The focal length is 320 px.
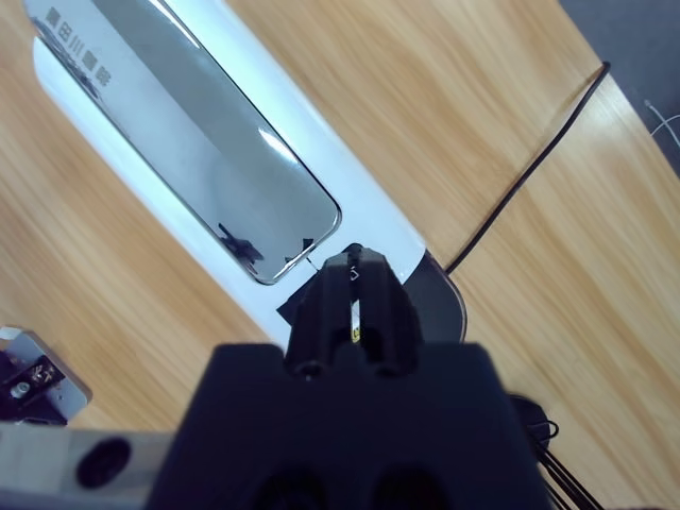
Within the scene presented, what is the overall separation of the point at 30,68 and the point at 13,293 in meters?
0.249

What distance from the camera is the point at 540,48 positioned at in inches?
13.20

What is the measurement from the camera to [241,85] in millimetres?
132

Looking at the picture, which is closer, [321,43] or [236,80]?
[236,80]

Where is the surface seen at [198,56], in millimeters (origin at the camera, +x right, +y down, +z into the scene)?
(-62, -87, 128)

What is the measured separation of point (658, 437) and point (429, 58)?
545 mm

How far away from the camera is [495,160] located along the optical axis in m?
0.347

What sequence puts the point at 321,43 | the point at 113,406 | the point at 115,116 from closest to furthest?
1. the point at 115,116
2. the point at 321,43
3. the point at 113,406

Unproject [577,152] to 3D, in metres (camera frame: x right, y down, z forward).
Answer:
(0.254, -0.131, 0.348)

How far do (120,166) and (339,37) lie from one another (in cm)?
28.7

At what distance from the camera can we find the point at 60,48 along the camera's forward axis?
124 mm

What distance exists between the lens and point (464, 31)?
331mm

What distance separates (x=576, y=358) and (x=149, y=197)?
0.453 m

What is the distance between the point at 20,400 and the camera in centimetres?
32.0

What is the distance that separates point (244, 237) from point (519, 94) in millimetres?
355

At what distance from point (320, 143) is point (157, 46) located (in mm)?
75

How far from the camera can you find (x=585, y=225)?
357 millimetres

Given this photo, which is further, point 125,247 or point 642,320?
point 642,320

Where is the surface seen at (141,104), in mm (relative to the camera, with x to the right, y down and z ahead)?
(-85, -68, 128)

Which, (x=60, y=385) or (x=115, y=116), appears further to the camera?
(x=60, y=385)

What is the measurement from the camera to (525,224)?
1.167 ft

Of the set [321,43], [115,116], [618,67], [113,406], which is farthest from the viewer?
[618,67]

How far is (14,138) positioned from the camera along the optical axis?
0.328 metres
